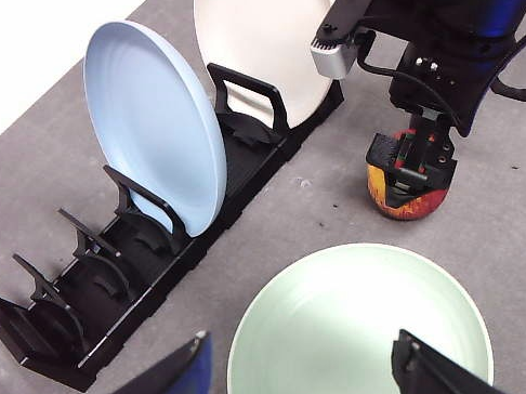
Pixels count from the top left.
What advance is still needed to bring the fingertips level with the blue plate near (155, 122)? Give it in inches. Answer in JSON. Answer: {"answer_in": 14.7}
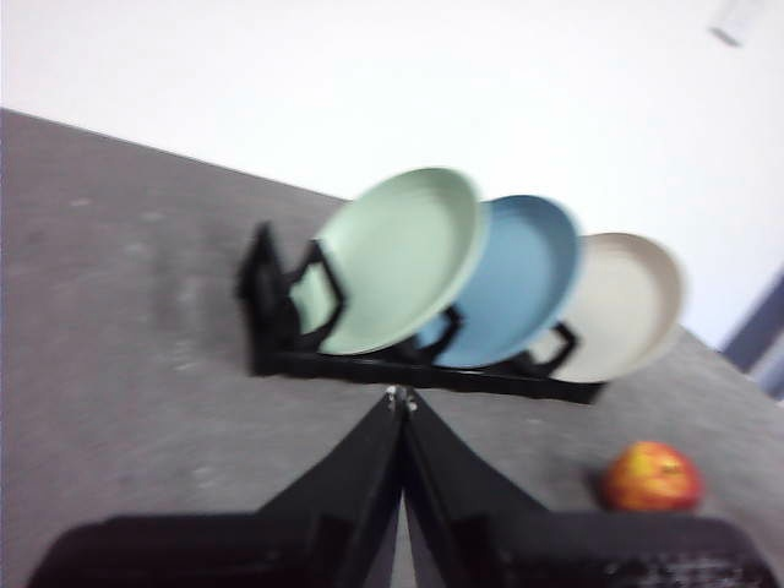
What advance is still needed to bring the fingertips level with the rack near (282, 349)? Give it in inches. Answer in JSON. Answer: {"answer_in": 11.3}
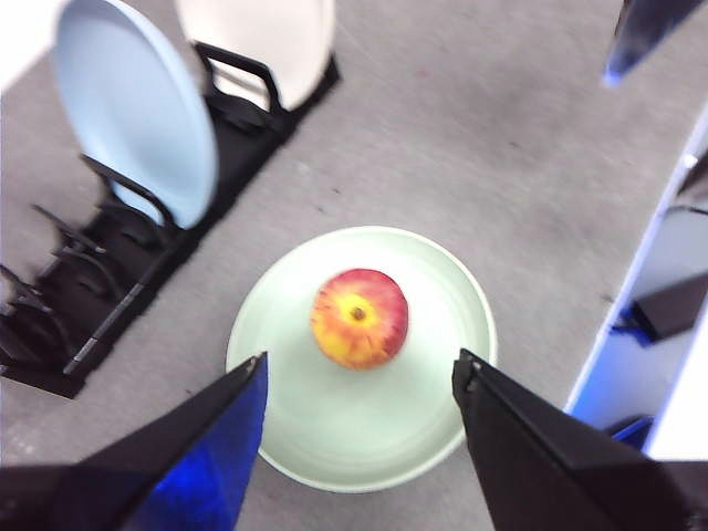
What advance is still needed to bring the fingertips level with the apple near (360, 309)? Give it in inches. Answer in JSON. Answer: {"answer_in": 7.3}
